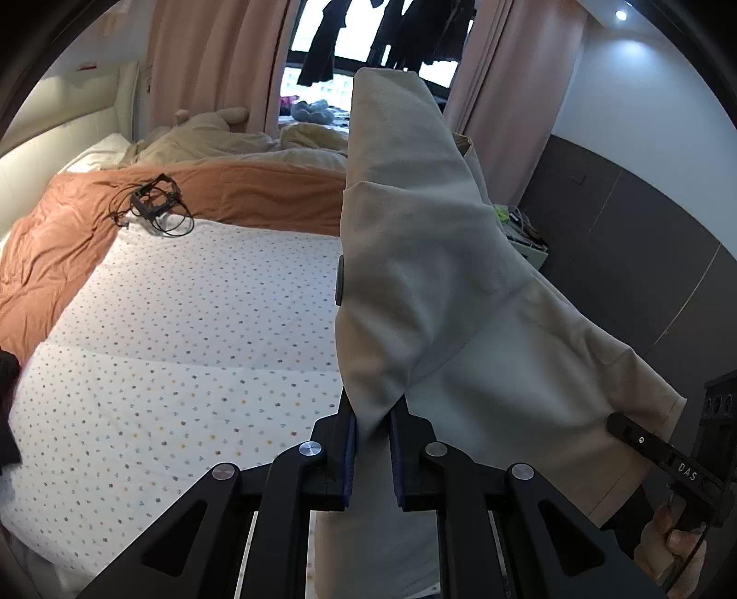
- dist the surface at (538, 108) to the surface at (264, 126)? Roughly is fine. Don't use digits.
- One thousand six hundred eighty millimetres
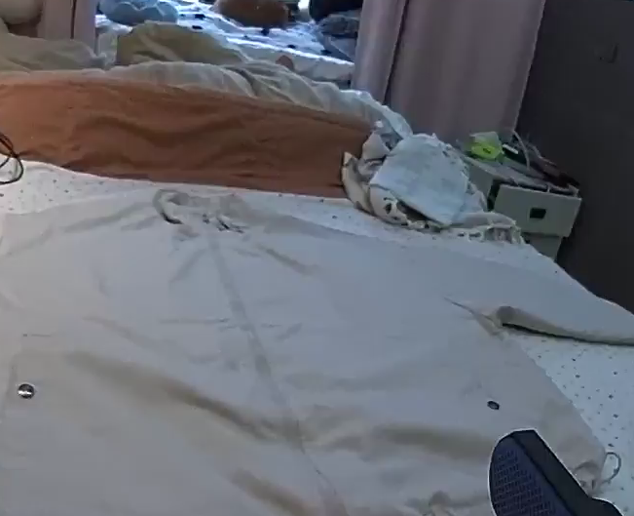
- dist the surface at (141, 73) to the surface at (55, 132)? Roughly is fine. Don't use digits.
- Two hundred fifty millimetres
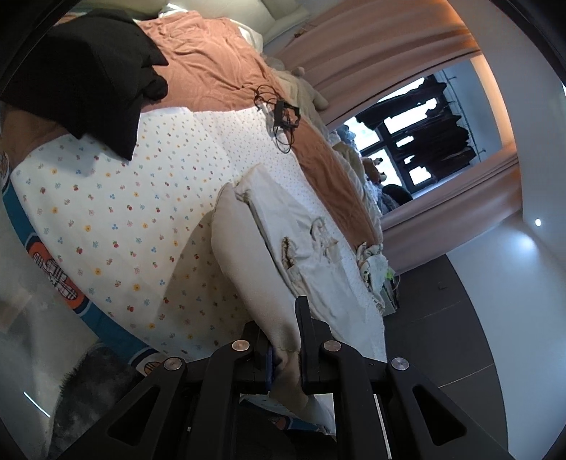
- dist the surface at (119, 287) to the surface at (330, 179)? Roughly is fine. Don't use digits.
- One thousand twenty millimetres
